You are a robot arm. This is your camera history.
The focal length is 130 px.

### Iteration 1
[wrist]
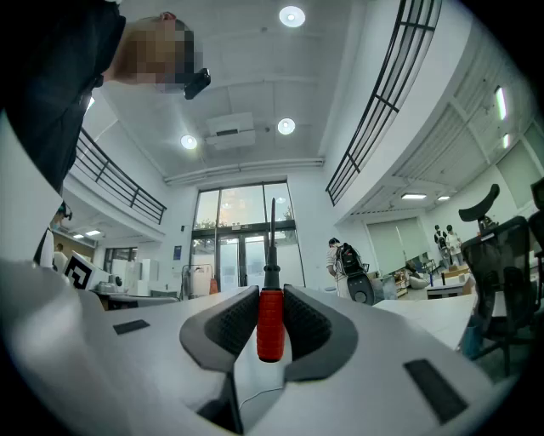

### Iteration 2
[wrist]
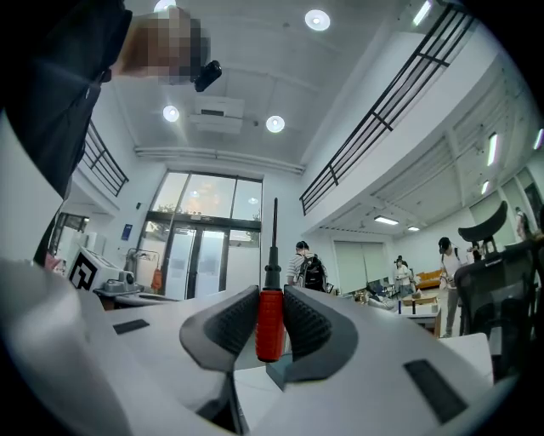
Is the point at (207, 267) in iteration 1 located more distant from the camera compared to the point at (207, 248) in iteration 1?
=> No.

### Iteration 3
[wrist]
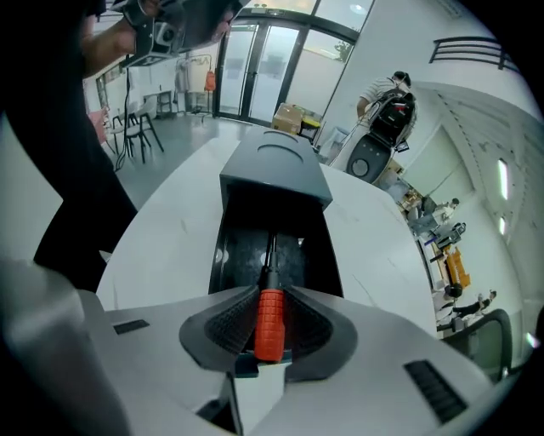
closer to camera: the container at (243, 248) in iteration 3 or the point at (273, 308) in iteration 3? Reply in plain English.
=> Should be the point at (273, 308) in iteration 3.
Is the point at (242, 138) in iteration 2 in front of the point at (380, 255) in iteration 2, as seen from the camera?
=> Yes.
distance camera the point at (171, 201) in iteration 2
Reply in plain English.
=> The depth is 3.40 metres.
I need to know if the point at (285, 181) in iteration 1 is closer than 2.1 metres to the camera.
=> No.
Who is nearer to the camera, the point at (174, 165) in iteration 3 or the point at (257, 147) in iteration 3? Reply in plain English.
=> The nearer one is the point at (257, 147) in iteration 3.
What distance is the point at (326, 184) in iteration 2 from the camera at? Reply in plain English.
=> 3.10 metres.
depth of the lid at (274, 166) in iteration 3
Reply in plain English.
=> Depth: 0.17 metres.
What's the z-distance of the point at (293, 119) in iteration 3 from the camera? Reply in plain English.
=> It's roughly 2.09 metres from the lens.
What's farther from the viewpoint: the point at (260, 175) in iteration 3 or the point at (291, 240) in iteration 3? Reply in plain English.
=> Farther: the point at (291, 240) in iteration 3
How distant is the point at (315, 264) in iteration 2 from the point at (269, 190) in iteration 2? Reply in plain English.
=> Around 3.26 metres.
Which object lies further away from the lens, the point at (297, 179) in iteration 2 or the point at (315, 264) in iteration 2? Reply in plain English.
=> Probably the point at (297, 179) in iteration 2.
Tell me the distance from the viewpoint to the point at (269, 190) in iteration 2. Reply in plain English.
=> That's 4.22 metres.
